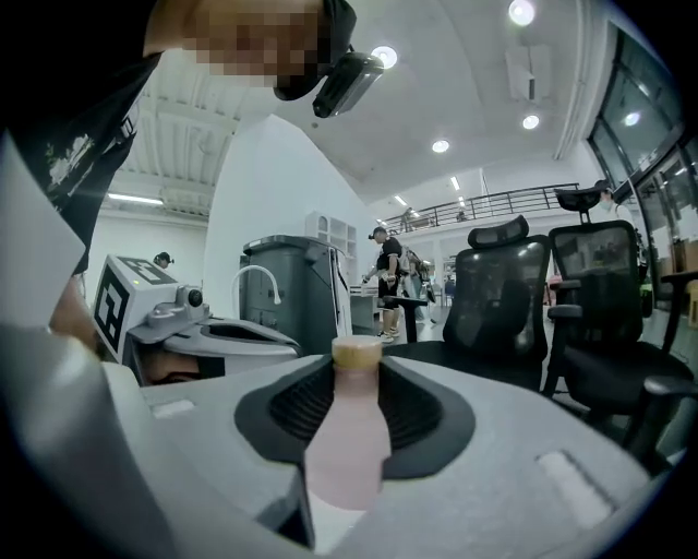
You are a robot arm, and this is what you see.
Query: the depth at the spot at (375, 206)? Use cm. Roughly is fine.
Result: 797
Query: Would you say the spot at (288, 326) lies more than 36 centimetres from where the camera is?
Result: yep
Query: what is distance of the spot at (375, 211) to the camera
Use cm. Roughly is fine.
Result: 833
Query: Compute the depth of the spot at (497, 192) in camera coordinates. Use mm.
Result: 3997
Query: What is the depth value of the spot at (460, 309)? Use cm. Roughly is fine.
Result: 76
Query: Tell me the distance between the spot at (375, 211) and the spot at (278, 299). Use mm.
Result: 8536
